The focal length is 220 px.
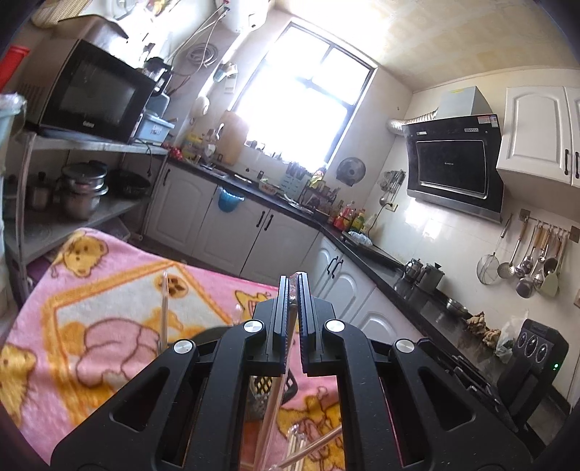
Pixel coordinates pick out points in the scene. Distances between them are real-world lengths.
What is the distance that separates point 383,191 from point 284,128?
45.64 inches

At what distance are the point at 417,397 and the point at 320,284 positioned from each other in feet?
4.511

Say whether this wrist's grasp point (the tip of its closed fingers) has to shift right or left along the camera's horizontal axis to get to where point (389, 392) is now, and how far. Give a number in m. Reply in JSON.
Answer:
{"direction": "right", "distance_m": 0.035}

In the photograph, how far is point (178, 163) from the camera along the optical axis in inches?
53.95

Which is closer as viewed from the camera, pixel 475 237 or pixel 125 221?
pixel 475 237

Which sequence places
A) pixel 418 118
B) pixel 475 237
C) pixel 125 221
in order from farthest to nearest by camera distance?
pixel 418 118 → pixel 125 221 → pixel 475 237

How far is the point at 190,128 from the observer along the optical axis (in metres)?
1.733

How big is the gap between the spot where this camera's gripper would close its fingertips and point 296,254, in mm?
1584

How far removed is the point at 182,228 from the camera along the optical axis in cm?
150.3

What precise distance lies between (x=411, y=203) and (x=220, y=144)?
1.717m

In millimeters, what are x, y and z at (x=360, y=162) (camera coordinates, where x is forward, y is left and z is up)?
(2124, -725, 696)

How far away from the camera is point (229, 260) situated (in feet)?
5.375

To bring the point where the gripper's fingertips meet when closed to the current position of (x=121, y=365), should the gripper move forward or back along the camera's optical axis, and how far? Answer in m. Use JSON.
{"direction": "forward", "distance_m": 0.093}

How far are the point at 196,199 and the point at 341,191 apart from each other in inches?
54.53

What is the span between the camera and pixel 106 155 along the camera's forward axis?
1034 mm

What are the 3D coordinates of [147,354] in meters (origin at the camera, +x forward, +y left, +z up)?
(0.275, 0.237, -0.207)

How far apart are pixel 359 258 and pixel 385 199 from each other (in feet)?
3.731

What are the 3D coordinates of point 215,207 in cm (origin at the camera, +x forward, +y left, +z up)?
(150.1, 51.4, 16.4)

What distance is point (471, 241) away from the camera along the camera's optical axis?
3.286 feet

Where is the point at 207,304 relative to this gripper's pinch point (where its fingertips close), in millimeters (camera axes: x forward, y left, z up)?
(369, 198, -144)

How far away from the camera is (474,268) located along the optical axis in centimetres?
92.0

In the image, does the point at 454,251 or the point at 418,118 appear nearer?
the point at 454,251

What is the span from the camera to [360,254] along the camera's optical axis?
121.7 cm

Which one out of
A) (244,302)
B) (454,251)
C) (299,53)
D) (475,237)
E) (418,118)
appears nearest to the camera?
(244,302)

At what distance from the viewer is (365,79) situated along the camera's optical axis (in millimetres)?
2055

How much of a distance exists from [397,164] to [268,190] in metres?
1.314

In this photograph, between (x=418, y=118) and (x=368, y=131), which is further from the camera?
(x=368, y=131)
